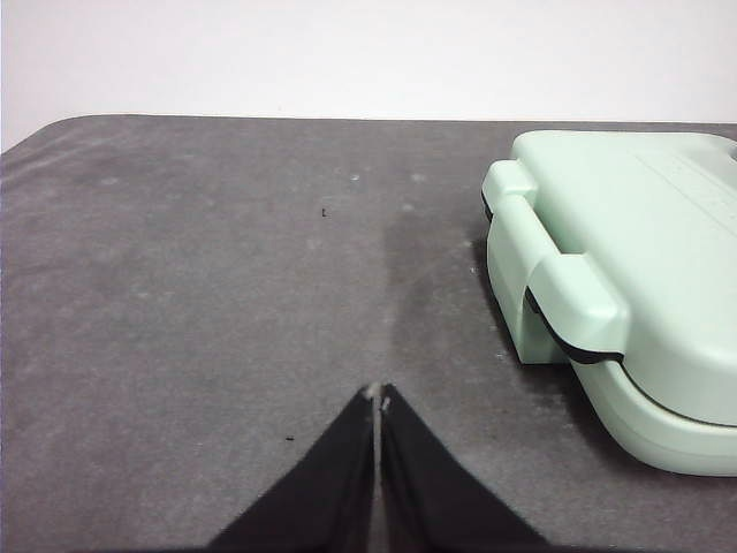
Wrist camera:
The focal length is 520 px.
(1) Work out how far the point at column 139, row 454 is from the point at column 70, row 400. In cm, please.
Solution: 5.8 cm
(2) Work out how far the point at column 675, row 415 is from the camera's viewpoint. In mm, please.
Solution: 205 mm
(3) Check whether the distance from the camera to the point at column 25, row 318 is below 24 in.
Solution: yep
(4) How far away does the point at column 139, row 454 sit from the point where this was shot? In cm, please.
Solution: 24.7 cm
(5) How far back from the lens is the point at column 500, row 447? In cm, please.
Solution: 25.5 cm
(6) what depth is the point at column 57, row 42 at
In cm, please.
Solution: 62.9 cm
